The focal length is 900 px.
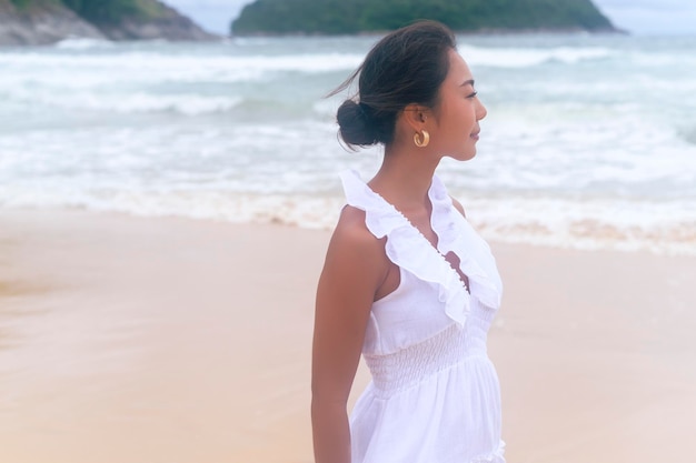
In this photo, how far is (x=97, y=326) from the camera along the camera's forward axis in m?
4.66

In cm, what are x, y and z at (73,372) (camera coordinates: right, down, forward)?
(-123, 63, 402)

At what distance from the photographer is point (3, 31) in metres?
71.8

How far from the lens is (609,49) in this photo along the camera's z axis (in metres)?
36.7

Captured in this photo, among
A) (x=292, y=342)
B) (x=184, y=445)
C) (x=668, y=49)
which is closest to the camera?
(x=184, y=445)

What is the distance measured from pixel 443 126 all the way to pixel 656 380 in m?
2.66

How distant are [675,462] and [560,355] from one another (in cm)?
105

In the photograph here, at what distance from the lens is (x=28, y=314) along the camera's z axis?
4.85 metres

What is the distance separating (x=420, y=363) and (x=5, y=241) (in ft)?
17.9

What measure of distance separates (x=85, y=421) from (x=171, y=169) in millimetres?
6915

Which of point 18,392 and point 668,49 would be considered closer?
point 18,392

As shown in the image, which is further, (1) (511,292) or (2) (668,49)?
(2) (668,49)

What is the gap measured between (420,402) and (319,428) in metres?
0.20

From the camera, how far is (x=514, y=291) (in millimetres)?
5227

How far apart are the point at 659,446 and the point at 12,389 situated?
2.65 meters

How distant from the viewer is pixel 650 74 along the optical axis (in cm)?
2231

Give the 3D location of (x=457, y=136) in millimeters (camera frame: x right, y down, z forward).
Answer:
(217, -189, 1778)

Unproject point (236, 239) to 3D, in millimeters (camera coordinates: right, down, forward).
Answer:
(-823, 57, 6625)

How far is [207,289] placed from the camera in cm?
530

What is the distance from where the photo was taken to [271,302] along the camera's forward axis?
499 centimetres

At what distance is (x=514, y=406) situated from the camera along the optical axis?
12.1ft

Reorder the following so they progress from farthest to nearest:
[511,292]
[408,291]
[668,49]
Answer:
[668,49] > [511,292] > [408,291]

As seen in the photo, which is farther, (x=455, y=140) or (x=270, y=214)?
(x=270, y=214)
